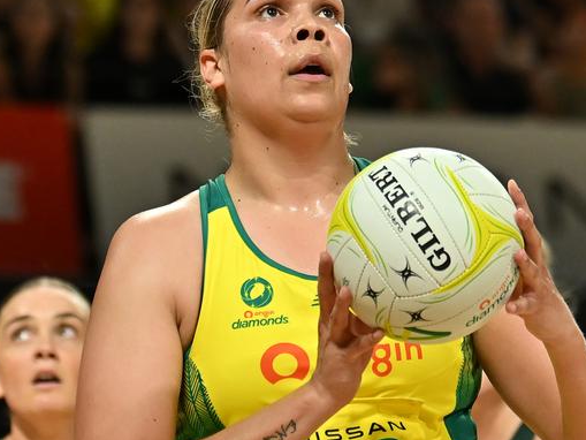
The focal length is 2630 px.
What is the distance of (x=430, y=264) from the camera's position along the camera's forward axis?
4187 mm

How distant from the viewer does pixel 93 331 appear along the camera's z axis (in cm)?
484

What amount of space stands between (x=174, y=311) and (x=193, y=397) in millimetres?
164

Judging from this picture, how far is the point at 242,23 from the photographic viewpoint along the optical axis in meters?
5.29

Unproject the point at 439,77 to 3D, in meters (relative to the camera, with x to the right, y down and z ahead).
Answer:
(0.74, -0.72, 13.34)

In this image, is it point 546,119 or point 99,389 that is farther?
point 546,119

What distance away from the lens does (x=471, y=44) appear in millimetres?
13526

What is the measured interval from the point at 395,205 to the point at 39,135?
6753mm

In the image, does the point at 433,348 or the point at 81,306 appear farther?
the point at 81,306

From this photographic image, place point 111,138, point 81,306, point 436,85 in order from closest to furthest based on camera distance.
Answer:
point 81,306, point 111,138, point 436,85

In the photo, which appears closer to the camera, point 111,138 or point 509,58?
point 111,138

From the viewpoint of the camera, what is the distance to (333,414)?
172 inches

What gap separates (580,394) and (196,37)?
1735mm

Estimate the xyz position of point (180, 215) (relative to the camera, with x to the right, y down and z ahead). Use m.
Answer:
(-0.22, -0.01, 5.11)

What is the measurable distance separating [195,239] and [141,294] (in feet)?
0.80

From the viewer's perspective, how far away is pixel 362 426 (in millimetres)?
4762

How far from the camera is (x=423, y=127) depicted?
11841 mm

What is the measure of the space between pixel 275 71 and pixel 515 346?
2.30 feet

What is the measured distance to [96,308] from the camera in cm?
490

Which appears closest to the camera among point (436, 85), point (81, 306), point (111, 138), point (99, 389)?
point (99, 389)

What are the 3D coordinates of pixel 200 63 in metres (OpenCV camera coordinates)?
(-0.20, -0.33, 5.57)

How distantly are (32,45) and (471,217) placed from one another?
7296mm

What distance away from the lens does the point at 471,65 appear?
44.0ft
